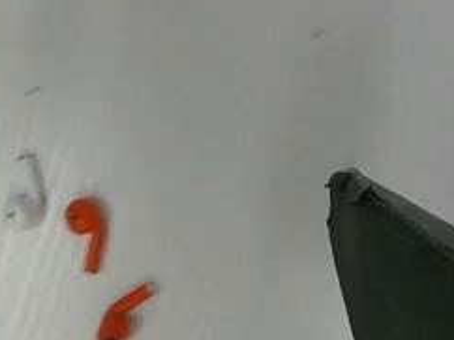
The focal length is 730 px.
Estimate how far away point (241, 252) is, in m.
0.31
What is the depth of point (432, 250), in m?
0.10
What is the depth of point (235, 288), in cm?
30.5
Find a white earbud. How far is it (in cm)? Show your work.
Pixel: (27, 203)
Endpoints: (18, 230), (39, 163)
Size in the image = sqrt((39 - 18)^2 + (230 - 163)^2) = 70 px
Real size: about 3.0 cm
Distance = focal length * real size / size in the image = 730 * 3.0 / 70 = 31.3 cm
